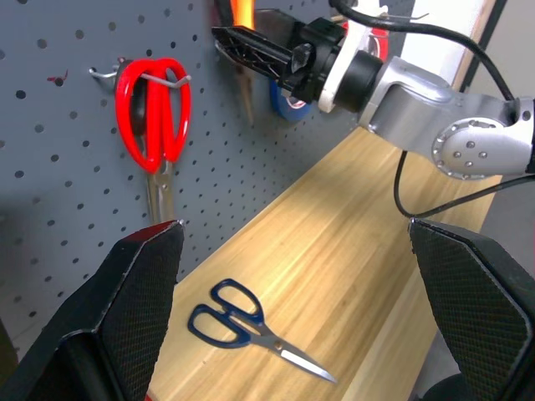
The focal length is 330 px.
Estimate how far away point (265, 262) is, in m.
0.439
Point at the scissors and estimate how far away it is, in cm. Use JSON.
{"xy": [246, 337], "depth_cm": 36.3}
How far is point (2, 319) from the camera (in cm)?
28.0
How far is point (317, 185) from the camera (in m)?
0.545
